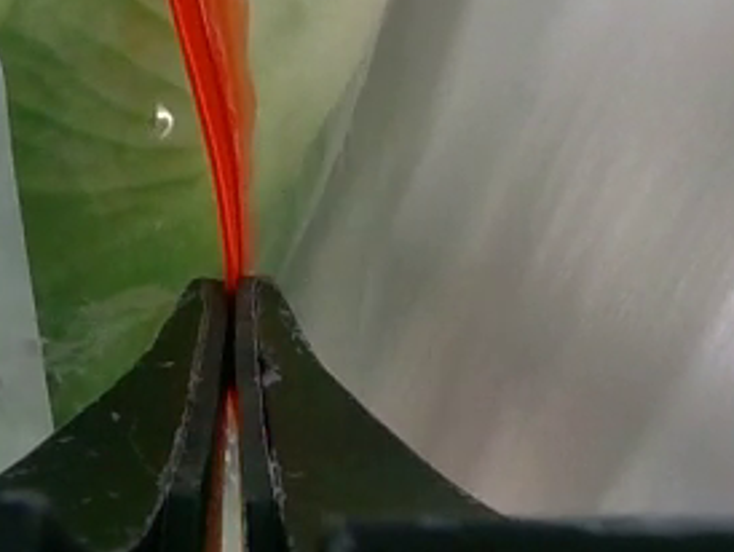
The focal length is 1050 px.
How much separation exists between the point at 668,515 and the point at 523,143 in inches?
2.55

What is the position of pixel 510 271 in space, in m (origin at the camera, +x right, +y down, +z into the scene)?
(0.025, -0.001, 0.188)

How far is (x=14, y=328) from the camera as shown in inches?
5.93

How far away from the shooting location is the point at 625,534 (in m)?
0.036

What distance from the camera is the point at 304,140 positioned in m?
0.177

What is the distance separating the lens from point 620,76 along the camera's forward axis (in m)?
0.179

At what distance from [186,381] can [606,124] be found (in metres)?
0.102

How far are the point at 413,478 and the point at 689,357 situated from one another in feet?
0.319

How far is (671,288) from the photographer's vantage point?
0.565 feet

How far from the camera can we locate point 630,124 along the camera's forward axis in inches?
6.99

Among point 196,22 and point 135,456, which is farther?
point 196,22

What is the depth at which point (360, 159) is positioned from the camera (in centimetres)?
20.6

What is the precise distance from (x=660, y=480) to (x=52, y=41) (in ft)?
0.373

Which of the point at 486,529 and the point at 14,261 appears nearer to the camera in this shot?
the point at 486,529

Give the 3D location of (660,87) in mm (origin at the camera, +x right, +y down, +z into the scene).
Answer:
(48, -31, 175)

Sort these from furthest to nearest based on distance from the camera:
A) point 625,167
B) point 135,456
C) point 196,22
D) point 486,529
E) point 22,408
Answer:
1. point 625,167
2. point 22,408
3. point 196,22
4. point 135,456
5. point 486,529

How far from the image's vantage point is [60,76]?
0.145 m

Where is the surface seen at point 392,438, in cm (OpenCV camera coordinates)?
(0.2, 1.4, 9.4)

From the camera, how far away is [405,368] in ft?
0.647

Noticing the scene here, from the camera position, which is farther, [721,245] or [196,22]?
[721,245]

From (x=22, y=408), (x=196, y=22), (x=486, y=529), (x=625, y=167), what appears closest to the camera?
(x=486, y=529)
